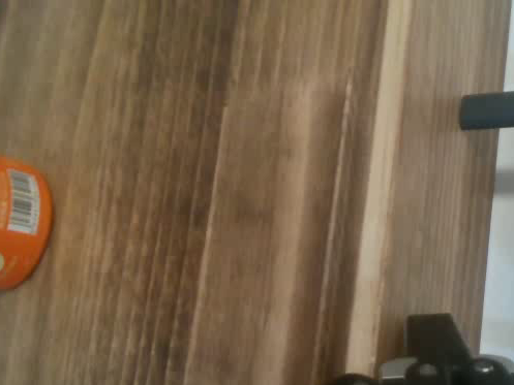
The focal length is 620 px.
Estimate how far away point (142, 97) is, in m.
0.234
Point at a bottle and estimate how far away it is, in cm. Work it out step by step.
Location: (17, 232)
Endpoints: (21, 163), (21, 283)
Size in pixels = 283 - 163 = 120 px
True size: about 4.7 cm
Distance from the camera = focal length * true size / size in pixels = 620 * 4.7 / 120 = 24.3 cm
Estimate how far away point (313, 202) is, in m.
0.188
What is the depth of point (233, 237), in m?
0.201
